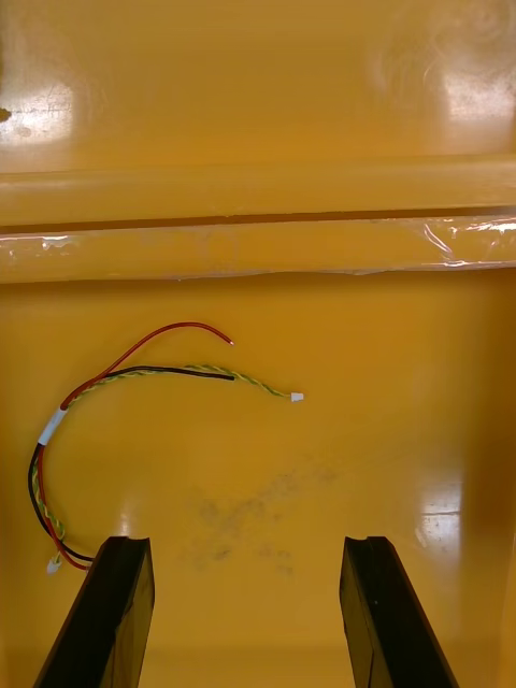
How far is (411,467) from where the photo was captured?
0.22 metres

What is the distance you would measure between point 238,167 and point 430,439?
16.8 cm

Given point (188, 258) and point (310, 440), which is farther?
point (310, 440)

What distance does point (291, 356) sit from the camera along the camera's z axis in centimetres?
20.7

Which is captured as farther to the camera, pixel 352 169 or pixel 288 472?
pixel 288 472

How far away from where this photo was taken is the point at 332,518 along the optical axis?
23.1 centimetres

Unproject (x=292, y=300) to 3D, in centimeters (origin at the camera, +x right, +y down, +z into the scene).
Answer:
(2.1, -2.0, 20.0)

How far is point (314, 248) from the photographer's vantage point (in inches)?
5.14

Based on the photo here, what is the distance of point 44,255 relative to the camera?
0.13 m

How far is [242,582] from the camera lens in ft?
0.79

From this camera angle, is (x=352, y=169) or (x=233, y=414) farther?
(x=233, y=414)

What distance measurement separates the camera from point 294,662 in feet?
0.84

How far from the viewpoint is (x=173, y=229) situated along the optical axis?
0.425ft

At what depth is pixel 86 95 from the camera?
177 millimetres

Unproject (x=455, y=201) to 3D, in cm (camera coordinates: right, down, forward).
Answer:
(6.2, -4.3, 12.7)

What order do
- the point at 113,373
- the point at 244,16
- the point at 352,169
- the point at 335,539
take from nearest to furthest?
the point at 352,169 → the point at 244,16 → the point at 113,373 → the point at 335,539

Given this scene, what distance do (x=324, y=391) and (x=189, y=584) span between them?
0.14 metres

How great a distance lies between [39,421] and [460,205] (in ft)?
0.69

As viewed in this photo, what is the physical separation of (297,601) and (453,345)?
17.0 centimetres

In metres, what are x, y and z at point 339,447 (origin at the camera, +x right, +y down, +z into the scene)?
(0.047, 0.054, 0.219)

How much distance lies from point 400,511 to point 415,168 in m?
0.18

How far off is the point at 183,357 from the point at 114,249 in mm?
84

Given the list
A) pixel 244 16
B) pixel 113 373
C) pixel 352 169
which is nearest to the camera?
pixel 352 169
